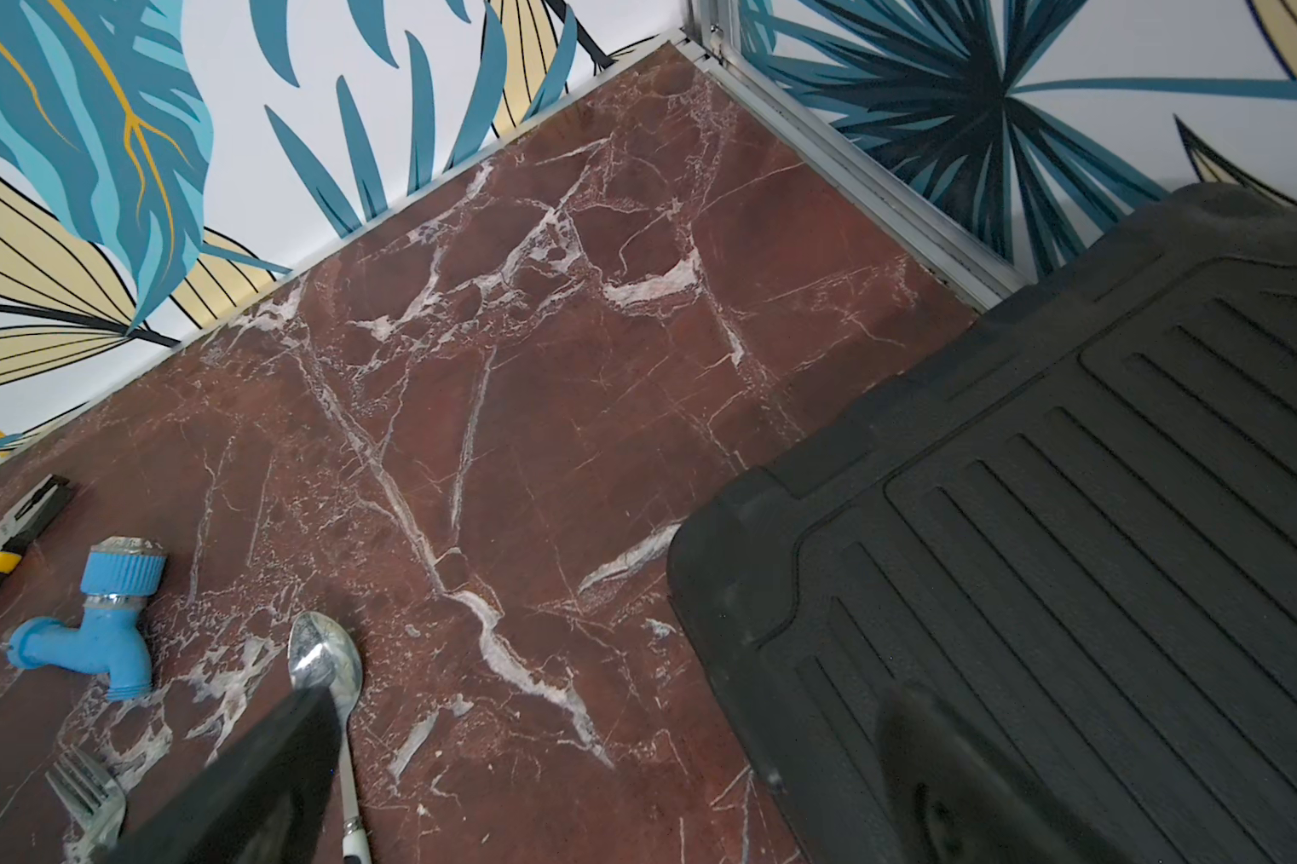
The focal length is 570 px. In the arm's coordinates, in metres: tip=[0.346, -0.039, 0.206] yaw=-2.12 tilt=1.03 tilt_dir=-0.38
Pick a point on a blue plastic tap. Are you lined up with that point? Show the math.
Blue plastic tap: at (101, 647)
Where the gripper would land if lowered vertically: (721, 741)
Error right in the image ≈ -0.344 m
Error up in the image ≈ 0.043 m
Image right, in the arm's axes = (cos(yaw), sin(yaw)) = (cos(-2.12), sin(-2.12)) = (-0.522, -0.853)
Image up, in the arm's axes = (-sin(yaw), cos(yaw)) = (0.853, -0.522)
Move = error right * image right + error up * image up = -0.344 * (-0.522, -0.853) + 0.043 * (0.853, -0.522) = (0.216, 0.271) m
Target = tip + move = (0.346, -0.039) + (0.216, 0.271) = (0.562, 0.232) m
Distance to move = sqrt(0.216^2 + 0.271^2) = 0.347 m
Lined up (within 0.02 m)? 0.347 >= 0.02, so no
